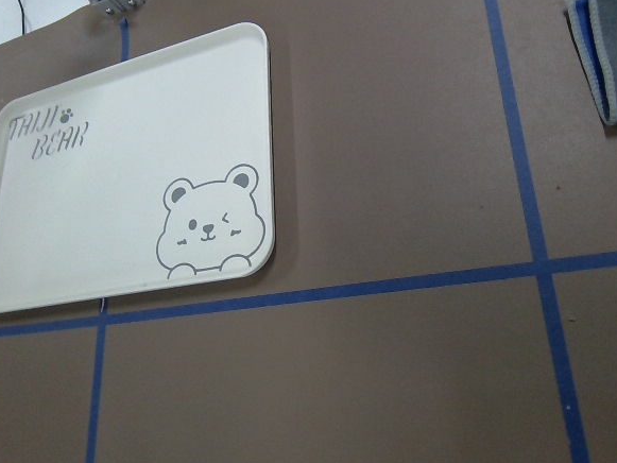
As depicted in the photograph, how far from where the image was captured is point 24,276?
531 millimetres

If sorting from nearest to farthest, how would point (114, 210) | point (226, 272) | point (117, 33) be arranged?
point (226, 272)
point (114, 210)
point (117, 33)

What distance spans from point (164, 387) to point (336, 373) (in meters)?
0.159

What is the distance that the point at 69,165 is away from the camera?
55.4 centimetres

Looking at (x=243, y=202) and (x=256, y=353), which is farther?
(x=243, y=202)

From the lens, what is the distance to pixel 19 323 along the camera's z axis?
518 mm

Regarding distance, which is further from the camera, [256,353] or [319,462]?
[256,353]

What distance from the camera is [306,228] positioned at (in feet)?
1.387

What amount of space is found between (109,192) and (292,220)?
0.218m

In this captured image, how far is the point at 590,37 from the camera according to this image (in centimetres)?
37.2

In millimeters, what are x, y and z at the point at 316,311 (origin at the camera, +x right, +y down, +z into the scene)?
(7, 65, 399)

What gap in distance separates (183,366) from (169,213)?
5.78 inches

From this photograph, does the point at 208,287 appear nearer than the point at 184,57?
Yes

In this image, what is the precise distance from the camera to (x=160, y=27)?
0.563 m

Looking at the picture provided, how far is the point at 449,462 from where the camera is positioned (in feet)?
1.094

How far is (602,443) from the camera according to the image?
0.305 metres

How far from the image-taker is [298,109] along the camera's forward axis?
46.0 centimetres

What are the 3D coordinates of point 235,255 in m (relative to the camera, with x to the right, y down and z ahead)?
(-0.065, 0.021, 0.439)

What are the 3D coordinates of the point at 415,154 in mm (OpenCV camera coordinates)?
(88, -64, 404)

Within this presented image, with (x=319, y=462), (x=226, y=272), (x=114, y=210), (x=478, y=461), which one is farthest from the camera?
(x=114, y=210)

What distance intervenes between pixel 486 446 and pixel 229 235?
0.265 metres

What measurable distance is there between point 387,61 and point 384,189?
12.3cm

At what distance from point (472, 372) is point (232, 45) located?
1.286 feet
